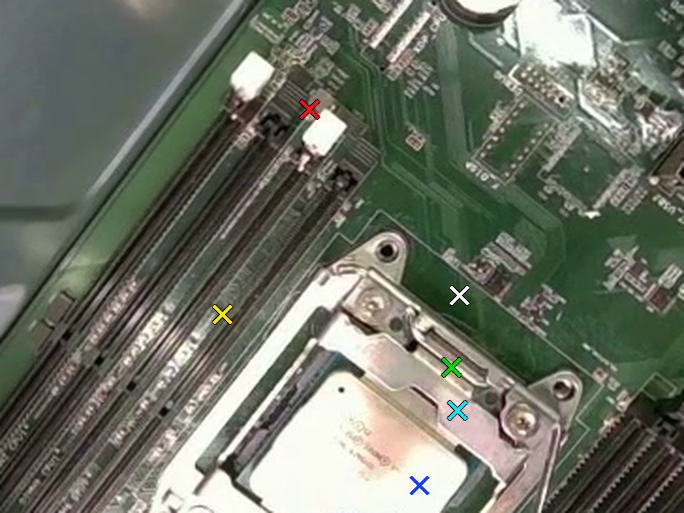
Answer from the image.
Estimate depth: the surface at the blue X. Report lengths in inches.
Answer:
~7.1 inches
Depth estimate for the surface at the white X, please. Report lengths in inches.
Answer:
~7.3 inches
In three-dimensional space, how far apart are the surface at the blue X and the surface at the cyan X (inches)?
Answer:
~0.8 inches
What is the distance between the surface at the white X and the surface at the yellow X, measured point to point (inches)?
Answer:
~2.3 inches
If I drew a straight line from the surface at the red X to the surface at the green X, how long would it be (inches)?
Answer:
~2.8 inches
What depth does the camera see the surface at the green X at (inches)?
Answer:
~7.1 inches
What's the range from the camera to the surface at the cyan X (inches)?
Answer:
~7.1 inches
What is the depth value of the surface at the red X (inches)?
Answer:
~6.6 inches
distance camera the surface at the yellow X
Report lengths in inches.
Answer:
~7.2 inches
